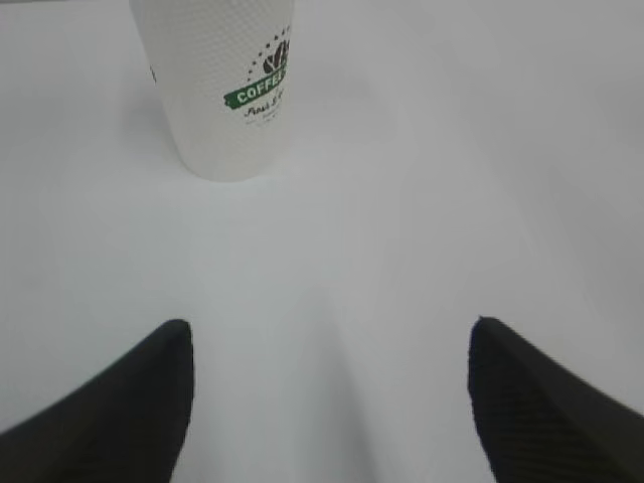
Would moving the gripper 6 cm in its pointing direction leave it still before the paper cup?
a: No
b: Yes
b
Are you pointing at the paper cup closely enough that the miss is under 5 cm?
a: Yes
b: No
b
